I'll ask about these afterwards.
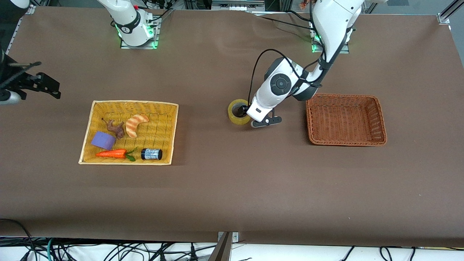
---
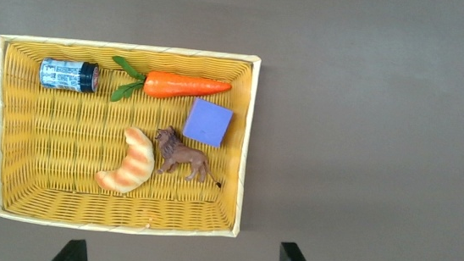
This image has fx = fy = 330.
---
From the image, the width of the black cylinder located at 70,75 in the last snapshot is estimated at 4.3 cm.
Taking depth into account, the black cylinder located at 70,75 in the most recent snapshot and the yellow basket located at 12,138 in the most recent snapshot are 14.1 cm apart.
